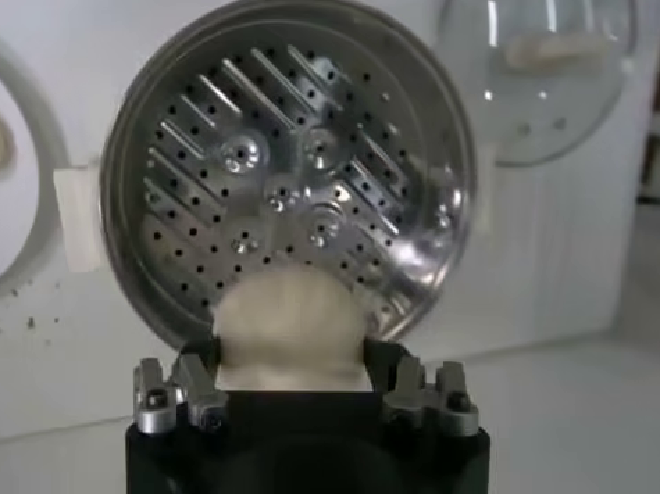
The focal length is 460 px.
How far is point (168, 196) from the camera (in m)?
0.399
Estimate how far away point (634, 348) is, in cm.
67.9
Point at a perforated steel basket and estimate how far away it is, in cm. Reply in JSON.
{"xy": [288, 149], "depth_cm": 39.8}
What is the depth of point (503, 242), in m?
0.637
